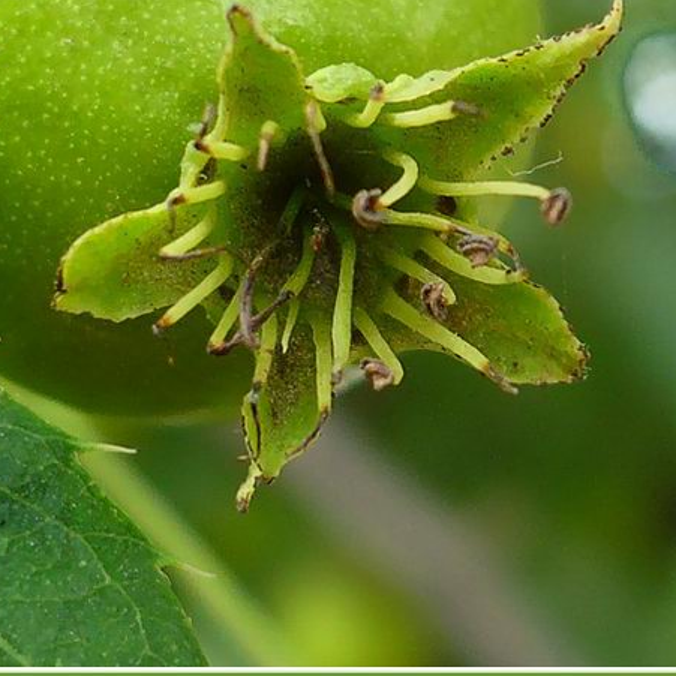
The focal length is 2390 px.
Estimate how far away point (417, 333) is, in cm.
5.8
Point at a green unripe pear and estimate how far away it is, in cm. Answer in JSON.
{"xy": [129, 8], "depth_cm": 5.8}
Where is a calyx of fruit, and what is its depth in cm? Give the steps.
Location: (342, 228)
Edge pixels: (63, 309), (616, 30)
Apparent span = √((616 − 63)² + (309 − 30)²) = 619 px
Real span ≈ 1.5 cm
Distance = focal length × real span ÷ apparent span = 2390 × 1.5 ÷ 619 = 5.8 cm
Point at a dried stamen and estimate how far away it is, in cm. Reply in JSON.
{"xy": [505, 189], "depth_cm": 5.6}
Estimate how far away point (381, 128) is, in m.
0.06
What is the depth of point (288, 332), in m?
0.06
